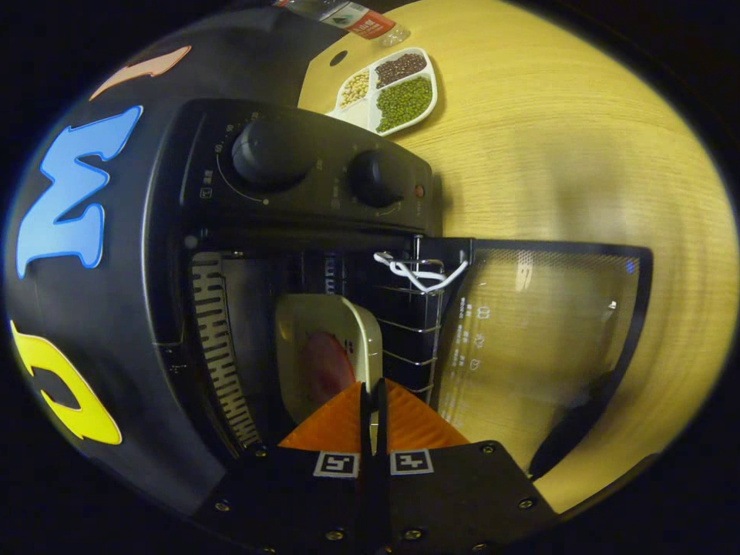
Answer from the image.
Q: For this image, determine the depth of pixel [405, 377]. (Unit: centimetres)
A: Measured from the camera, pixel [405, 377] is 16.4 cm away.
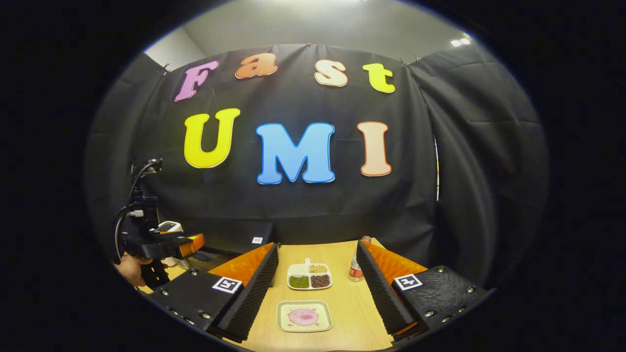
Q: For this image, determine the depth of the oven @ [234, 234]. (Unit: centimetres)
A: Measured from the camera, the oven @ [234, 234] is 45.5 cm away.
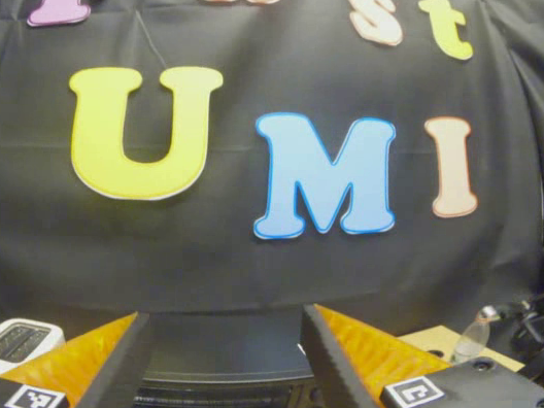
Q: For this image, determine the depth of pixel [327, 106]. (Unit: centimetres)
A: Measured from the camera, pixel [327, 106] is 76.0 cm away.
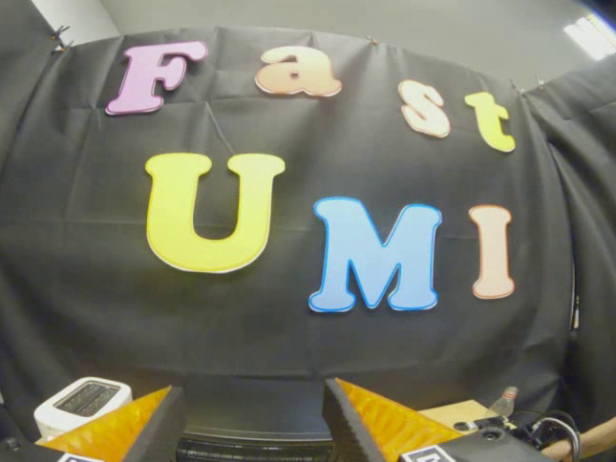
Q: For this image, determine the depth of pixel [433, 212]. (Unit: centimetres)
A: Measured from the camera, pixel [433, 212] is 80.7 cm away.
